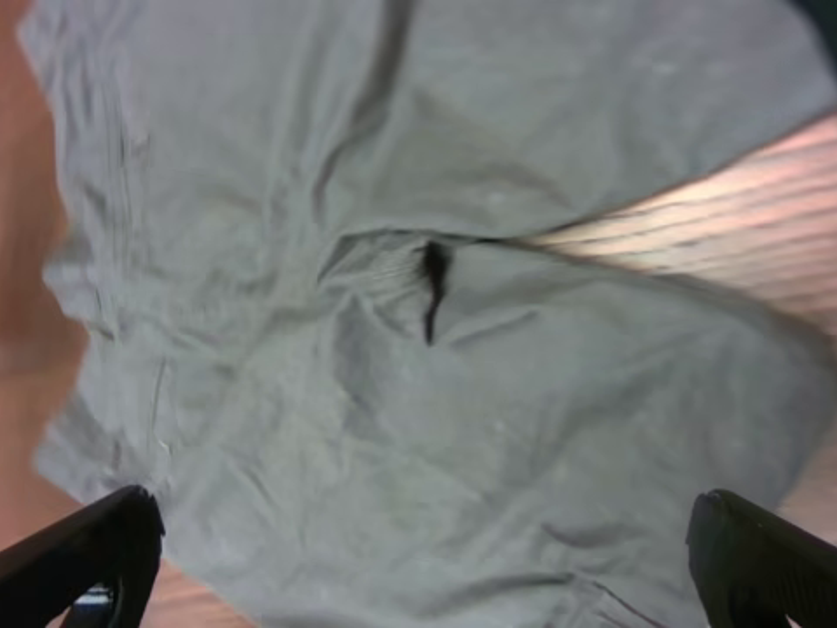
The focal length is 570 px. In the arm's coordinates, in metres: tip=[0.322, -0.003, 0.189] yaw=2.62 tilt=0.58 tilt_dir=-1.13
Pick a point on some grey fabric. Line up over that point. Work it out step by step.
Grey fabric: pixel (422, 410)
Where the gripper would land: (622, 345)
Gap right in the picture ≈ -0.108 m
Gap up in the picture ≈ -0.048 m
Picture right, in the arm's axes = (cos(yaw), sin(yaw)) = (cos(2.62), sin(2.62)) = (-0.867, 0.498)
Picture up, in the arm's axes = (-sin(yaw), cos(yaw)) = (-0.498, -0.867)
Move = gap right × picture right + gap up × picture up = -0.108 × (-0.867, 0.498) + (-0.048) × (-0.498, -0.867) = (0.118, -0.012) m
New position = tip + move = (0.322, -0.003) + (0.118, -0.012) = (0.440, -0.015) m
Distance to move = √(0.118² + (-0.012)²) = 0.119 m
Lined up before the move (within 0.02 m)? 0.119 ≥ 0.02, so no
